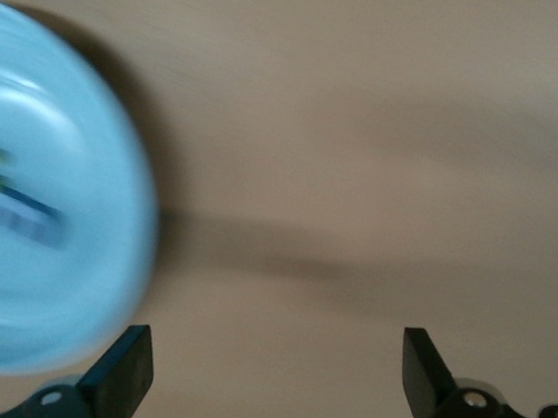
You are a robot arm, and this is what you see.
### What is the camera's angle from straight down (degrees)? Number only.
18

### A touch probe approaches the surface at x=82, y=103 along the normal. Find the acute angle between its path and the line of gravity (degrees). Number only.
22

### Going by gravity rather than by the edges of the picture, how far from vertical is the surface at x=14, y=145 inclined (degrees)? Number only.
89

